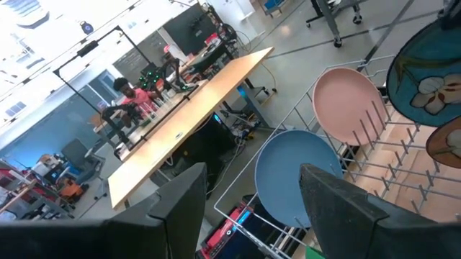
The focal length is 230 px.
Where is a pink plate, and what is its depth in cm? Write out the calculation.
Pixel: (346, 92)
Endpoints: (335, 68), (360, 144)
Span in pixels = sqrt((360 - 335)^2 + (144 - 68)^2) = 80 px
True span: about 19.3 cm
Distance from the camera = focal length * true span / span in pixels = 230 * 19.3 / 80 = 55.5 cm
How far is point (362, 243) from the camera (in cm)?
6.4
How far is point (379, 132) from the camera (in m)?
0.560
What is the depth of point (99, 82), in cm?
355.8
